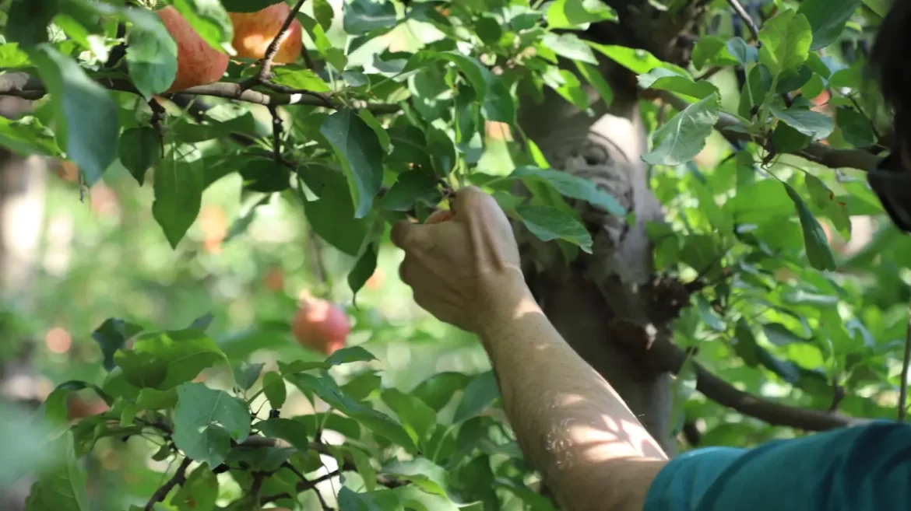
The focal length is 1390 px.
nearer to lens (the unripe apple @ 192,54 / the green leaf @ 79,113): The green leaf
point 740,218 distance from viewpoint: 56 in
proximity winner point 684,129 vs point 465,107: Point 684,129
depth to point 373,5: 47 in
